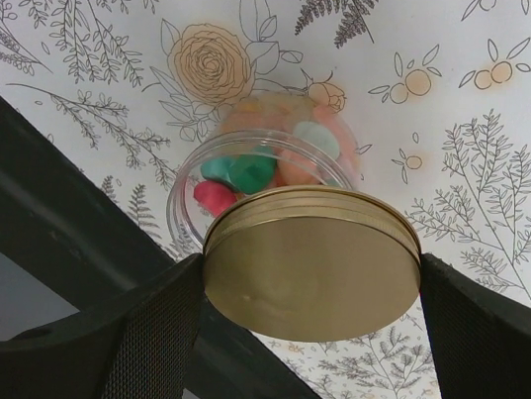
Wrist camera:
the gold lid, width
About 7.4 centimeters

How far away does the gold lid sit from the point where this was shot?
About 13.3 centimeters

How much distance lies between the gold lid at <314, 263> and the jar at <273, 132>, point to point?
About 5.4 centimeters

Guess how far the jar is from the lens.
About 15.0 centimeters

